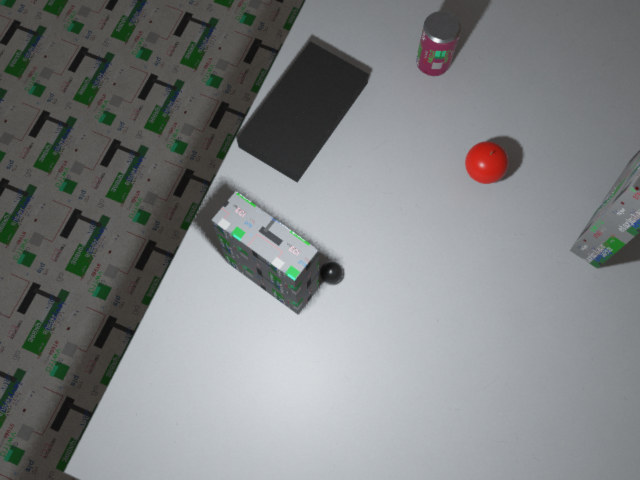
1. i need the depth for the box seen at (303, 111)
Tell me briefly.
Around 1.45 m.
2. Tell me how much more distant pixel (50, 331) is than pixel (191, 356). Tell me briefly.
About 0.85 m.
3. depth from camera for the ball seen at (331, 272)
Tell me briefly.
I'd say 1.35 m.
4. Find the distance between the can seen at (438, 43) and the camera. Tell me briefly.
The camera is 1.40 m from the can seen at (438, 43).
